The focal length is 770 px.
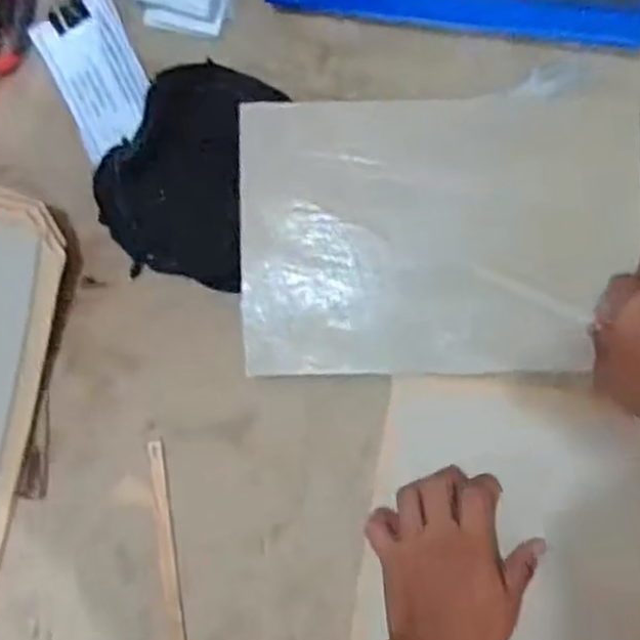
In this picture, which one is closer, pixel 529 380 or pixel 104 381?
pixel 529 380

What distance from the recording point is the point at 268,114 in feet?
1.929

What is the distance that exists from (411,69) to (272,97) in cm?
10.9

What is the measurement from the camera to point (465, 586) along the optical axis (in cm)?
50.9

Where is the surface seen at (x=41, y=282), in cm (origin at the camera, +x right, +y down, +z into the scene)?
(-21.2, -2.8, 61.0)

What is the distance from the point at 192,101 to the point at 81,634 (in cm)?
42.8

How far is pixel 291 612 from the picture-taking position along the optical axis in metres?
0.588

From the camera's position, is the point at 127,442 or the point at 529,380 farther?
the point at 127,442

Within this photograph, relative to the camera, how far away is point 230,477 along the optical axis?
1.980 feet

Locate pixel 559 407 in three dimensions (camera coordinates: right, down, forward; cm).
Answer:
(17.9, 6.5, 55.9)

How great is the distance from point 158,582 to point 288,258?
0.899ft

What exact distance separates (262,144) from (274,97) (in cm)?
4.7

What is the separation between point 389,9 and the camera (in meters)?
0.595

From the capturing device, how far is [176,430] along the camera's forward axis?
0.612 m

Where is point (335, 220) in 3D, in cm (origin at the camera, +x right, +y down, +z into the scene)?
(1.3, -7.4, 58.2)

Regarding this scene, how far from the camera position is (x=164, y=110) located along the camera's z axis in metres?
0.606

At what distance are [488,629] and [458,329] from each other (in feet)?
0.698

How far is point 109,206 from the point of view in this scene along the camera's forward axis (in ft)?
2.059

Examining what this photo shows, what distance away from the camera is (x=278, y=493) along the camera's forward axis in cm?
59.8

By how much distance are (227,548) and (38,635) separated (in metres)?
0.170
